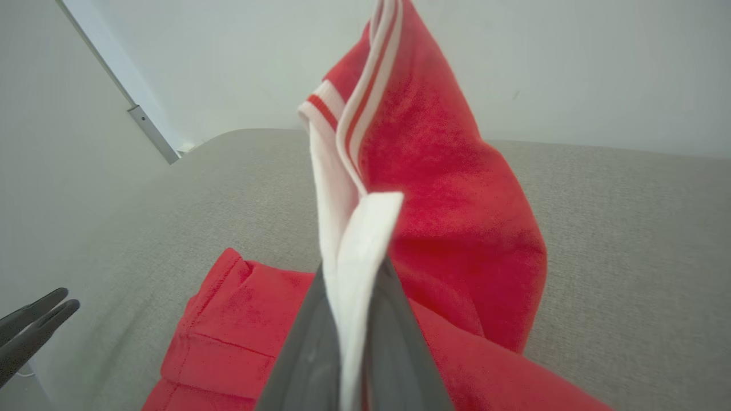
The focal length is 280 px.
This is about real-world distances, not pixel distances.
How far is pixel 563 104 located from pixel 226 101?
78.8 centimetres

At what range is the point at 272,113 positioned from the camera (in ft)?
2.33

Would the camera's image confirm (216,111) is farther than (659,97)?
Yes

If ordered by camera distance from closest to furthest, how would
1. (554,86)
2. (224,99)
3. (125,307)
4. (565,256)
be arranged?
(565,256)
(125,307)
(554,86)
(224,99)

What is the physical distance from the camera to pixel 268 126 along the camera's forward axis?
748 mm

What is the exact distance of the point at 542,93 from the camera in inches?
15.91

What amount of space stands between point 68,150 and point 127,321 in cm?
90.8

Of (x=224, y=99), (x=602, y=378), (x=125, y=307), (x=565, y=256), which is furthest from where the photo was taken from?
(x=224, y=99)

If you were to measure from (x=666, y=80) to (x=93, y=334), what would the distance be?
2.356 ft

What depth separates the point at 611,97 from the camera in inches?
14.39

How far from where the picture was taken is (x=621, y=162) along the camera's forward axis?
0.869 ft

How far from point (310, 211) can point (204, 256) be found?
12.1cm

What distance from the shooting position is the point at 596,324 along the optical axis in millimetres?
164

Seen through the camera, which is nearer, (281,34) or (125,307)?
(125,307)

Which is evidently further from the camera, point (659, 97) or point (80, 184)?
point (80, 184)

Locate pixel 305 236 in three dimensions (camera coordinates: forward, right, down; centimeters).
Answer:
(27.3, -5.9, 0.9)

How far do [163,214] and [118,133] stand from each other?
2.717 ft

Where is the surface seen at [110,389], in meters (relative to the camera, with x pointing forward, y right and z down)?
(0.223, -0.214, 0.136)

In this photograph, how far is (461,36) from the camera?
40.8cm

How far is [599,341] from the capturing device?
0.16 m

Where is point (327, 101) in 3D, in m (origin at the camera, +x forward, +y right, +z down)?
(0.097, -0.013, -0.044)

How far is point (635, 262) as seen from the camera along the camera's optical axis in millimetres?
183

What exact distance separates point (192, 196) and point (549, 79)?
53.2cm
